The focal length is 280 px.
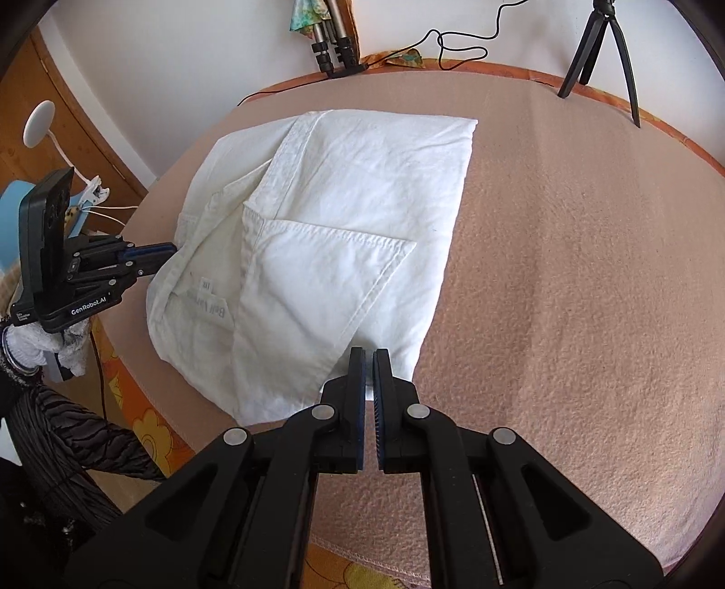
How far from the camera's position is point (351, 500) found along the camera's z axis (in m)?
0.104

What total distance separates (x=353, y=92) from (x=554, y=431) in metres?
0.433

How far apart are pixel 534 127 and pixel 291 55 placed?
540mm

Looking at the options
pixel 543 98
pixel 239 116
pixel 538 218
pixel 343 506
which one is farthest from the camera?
pixel 239 116

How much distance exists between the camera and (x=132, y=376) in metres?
0.178

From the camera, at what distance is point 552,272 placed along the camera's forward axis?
136mm

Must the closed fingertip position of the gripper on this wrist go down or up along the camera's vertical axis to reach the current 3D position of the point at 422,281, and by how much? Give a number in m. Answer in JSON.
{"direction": "up", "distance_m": 0.039}

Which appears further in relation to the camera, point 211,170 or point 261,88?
point 261,88

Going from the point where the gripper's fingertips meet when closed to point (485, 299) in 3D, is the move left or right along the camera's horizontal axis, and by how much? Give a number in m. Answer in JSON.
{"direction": "right", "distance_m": 0.063}

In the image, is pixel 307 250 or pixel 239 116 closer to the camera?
pixel 307 250

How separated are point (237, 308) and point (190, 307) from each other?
2.17 inches

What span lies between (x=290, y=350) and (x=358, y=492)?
0.078 m

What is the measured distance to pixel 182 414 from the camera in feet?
0.484

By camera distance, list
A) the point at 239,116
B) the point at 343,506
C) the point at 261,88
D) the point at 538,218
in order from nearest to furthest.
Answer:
the point at 343,506, the point at 538,218, the point at 239,116, the point at 261,88

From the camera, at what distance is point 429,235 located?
130 millimetres

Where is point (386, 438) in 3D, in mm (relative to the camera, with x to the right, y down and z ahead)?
(6, 42, 70)

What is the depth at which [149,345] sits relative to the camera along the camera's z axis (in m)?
0.188

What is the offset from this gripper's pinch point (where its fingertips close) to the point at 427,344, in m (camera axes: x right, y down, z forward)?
(0.030, -0.008, 0.006)

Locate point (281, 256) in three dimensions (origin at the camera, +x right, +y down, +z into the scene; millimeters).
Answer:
(-41, -15, 135)

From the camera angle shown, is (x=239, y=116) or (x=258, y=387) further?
(x=239, y=116)

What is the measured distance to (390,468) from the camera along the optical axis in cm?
6.4

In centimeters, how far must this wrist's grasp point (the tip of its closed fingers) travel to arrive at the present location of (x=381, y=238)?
5.9

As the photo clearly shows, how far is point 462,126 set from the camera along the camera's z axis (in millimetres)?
160

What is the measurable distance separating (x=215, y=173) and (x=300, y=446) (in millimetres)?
230

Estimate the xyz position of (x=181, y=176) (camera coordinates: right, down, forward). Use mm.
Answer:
(-301, -182, 366)

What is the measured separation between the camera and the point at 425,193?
0.138m

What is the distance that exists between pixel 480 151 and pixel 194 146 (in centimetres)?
53.1
